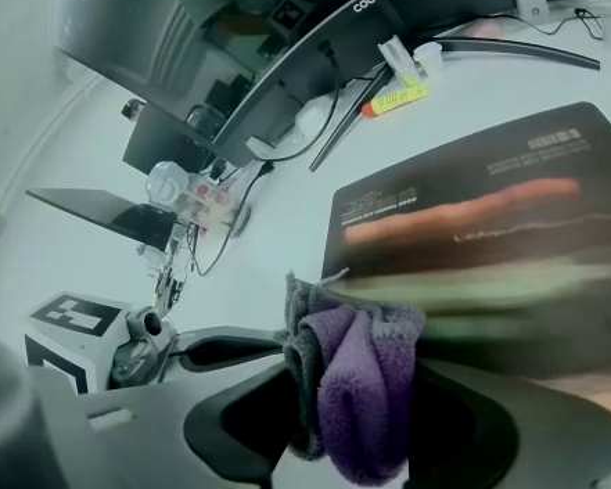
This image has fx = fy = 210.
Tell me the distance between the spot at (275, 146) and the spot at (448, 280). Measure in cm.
48.1cm
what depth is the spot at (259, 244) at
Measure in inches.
Close to 12.4in.
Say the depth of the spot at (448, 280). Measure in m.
It's 0.100m away.
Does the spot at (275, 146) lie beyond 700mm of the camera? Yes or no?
no
